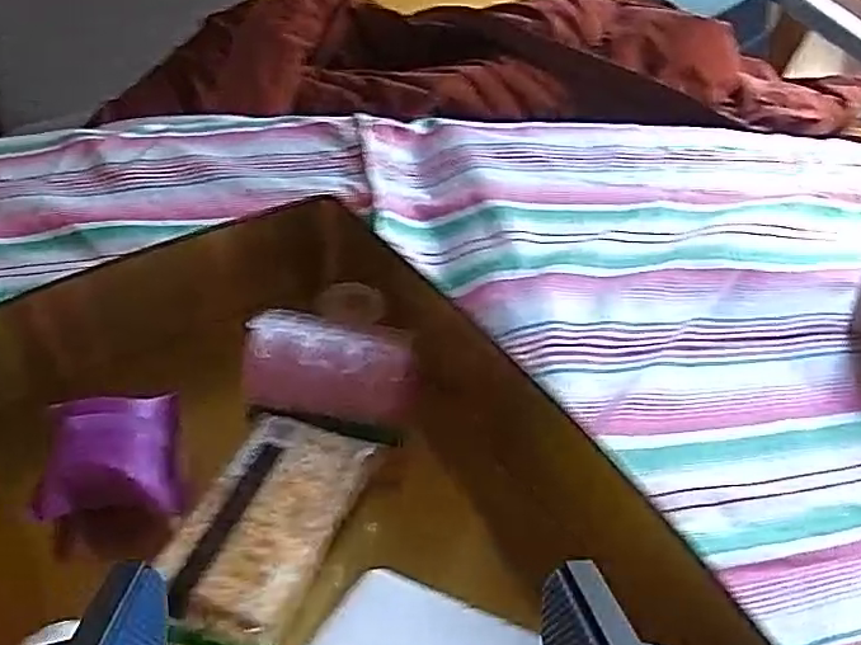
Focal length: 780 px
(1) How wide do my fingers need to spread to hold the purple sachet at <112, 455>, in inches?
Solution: 1.9 in
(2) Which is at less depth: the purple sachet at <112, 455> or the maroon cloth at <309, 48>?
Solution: the purple sachet
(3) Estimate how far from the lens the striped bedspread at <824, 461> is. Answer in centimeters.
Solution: 29.5 cm
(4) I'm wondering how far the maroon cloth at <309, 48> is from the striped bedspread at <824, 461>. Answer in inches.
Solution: 19.8 in
